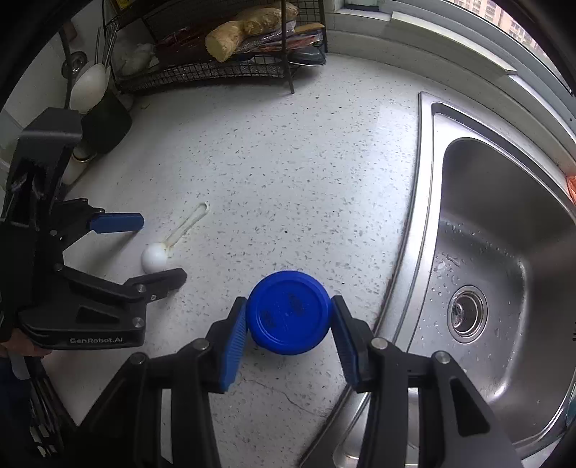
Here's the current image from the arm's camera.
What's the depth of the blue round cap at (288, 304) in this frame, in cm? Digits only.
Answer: 10.4
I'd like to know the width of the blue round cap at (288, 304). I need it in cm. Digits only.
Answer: 4.1
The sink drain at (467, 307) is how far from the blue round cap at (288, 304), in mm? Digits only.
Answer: 389
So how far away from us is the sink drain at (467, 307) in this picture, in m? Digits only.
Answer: 0.294
